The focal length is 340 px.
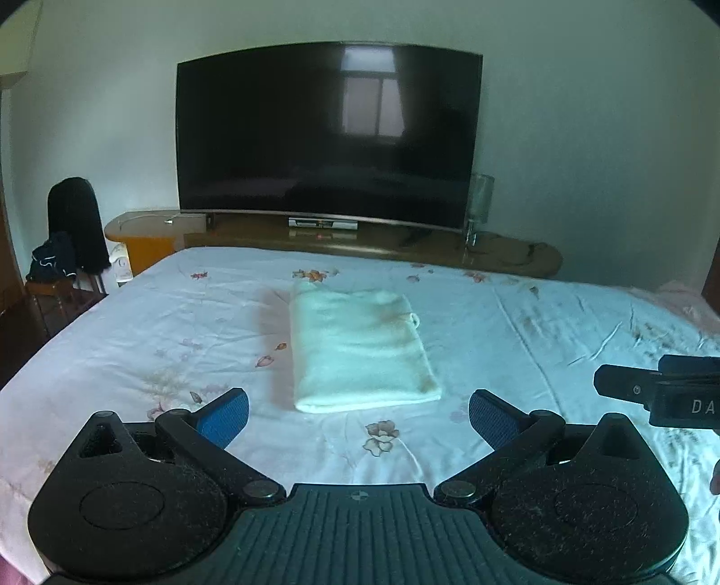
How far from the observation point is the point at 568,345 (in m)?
0.545

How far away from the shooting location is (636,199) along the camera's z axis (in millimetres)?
1155

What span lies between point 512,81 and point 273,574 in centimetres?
157.1

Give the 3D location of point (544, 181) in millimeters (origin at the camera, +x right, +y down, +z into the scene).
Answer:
(824, -578, 1243)

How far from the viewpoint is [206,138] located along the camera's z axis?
1.111 meters

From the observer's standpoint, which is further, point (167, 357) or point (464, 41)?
point (464, 41)

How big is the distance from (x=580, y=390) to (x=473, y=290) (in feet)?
1.103

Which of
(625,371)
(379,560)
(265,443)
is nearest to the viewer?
(379,560)

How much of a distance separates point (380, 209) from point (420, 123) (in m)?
0.356

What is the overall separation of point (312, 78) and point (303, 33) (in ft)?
1.275

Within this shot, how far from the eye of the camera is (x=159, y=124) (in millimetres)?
1316

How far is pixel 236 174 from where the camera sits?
1.183 meters

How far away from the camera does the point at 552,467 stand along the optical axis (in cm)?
6.2

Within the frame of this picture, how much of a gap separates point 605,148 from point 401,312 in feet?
4.694

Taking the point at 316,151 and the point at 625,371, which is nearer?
the point at 625,371

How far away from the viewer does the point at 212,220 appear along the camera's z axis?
1291 mm

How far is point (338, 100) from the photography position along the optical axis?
100.5 cm

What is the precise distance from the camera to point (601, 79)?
3.021ft

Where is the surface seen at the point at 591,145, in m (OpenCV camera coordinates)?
(1.050, -0.751, 1.102)

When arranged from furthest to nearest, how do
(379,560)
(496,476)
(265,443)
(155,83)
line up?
(155,83), (265,443), (496,476), (379,560)

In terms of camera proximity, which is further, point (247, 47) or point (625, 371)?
point (247, 47)

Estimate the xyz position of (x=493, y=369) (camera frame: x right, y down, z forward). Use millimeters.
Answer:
(205, 89, 474)

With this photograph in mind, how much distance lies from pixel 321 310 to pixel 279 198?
0.877m
